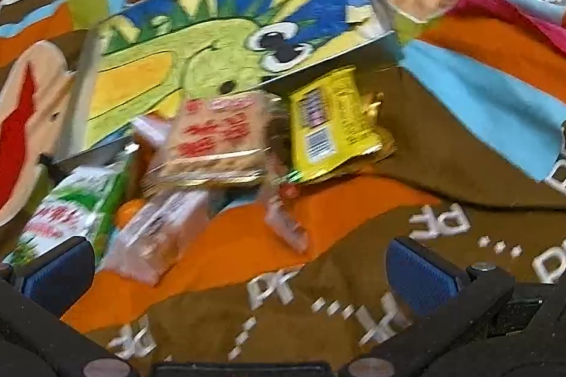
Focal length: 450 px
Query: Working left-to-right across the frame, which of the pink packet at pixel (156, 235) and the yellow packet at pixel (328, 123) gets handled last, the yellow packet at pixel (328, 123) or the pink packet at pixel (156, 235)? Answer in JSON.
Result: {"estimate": "the yellow packet"}
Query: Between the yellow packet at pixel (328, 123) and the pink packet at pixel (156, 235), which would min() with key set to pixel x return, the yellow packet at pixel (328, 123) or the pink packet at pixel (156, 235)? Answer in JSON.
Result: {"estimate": "the pink packet"}
